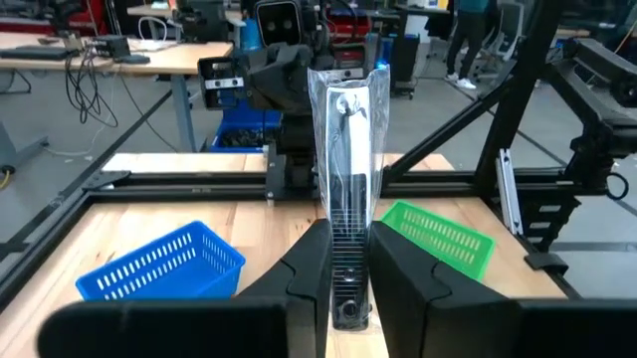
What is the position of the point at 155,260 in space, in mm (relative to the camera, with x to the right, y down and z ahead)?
(-215, 101, 415)

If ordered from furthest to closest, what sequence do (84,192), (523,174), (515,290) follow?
(523,174), (84,192), (515,290)

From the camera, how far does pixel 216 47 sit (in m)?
2.113

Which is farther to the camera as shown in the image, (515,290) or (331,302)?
(515,290)

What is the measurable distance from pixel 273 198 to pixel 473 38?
394.8cm

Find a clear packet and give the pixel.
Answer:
(348,139)

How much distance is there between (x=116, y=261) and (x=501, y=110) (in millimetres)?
617

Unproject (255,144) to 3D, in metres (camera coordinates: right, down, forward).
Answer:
(-0.489, -0.277, 2.393)

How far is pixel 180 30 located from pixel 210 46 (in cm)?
24.0

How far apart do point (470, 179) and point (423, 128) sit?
253.8 centimetres

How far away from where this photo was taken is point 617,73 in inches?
22.82

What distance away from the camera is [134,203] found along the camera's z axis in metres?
0.564

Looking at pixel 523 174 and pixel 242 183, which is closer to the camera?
pixel 242 183

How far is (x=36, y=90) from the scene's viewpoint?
3.382 m

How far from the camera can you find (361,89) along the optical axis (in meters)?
0.107

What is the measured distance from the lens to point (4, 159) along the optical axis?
6.852ft

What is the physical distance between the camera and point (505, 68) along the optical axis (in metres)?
0.518

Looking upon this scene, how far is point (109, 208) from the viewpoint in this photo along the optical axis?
0.549 meters
